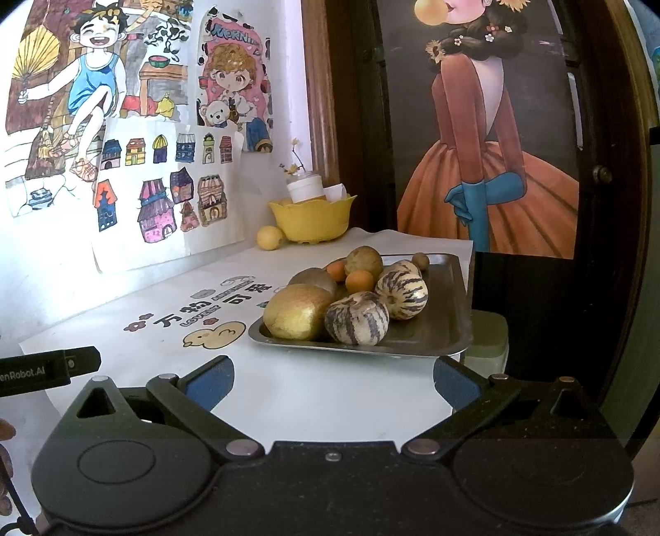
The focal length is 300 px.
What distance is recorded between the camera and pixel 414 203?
93.7 centimetres

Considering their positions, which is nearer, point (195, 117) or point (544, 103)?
point (195, 117)

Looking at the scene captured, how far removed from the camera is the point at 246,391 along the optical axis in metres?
0.219

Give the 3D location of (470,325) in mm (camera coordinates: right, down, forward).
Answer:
(120, 36, 249)

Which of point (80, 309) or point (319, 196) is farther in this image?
point (319, 196)

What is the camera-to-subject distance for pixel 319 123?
75.5 cm

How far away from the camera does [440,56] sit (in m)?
0.723

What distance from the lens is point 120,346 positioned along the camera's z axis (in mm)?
281

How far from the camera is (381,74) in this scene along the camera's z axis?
0.828 m

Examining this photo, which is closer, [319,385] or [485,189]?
[319,385]

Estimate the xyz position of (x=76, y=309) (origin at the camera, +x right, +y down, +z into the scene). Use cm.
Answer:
(-39.6, 3.9, 35.6)

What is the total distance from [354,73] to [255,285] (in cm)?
81.7

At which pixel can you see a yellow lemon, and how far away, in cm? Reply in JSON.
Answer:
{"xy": [269, 237], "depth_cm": 67.1}

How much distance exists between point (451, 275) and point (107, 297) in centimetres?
52.6

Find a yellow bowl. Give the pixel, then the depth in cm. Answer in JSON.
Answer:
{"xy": [312, 218], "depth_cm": 66.5}

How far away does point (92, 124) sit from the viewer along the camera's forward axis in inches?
12.85

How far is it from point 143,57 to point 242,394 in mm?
586

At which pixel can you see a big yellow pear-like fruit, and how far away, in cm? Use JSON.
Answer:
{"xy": [298, 311], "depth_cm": 25.8}

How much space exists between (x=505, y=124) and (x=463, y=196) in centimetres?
27.1

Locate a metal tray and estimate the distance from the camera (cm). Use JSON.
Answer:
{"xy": [437, 326], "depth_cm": 28.6}

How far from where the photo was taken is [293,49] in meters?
0.712
